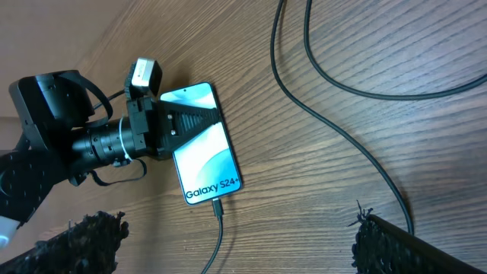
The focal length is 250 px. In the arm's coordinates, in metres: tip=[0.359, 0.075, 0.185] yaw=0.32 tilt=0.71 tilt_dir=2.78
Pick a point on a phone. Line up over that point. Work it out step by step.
Phone: pixel (210, 179)
Where the gripper would land: (345, 168)
Gap right in the image ≈ -0.170 m
Gap up in the image ≈ -0.027 m
Image right, in the arm's axes = (cos(yaw), sin(yaw)) = (cos(0.32), sin(0.32)) = (0.949, 0.315)
Image up, in the arm's axes = (-sin(yaw), cos(yaw)) = (-0.315, 0.949)
Move = gap right × image right + gap up × image up = -0.170 × (0.949, 0.315) + (-0.027) × (-0.315, 0.949) = (-0.153, -0.079) m
Target = tip + move = (0.359, 0.075) + (-0.153, -0.079) = (0.206, -0.004) m
Distance to move = √((-0.153)² + (-0.079)²) = 0.172 m
Lined up before the move (within 0.02 m)? 0.172 ≥ 0.02, so no
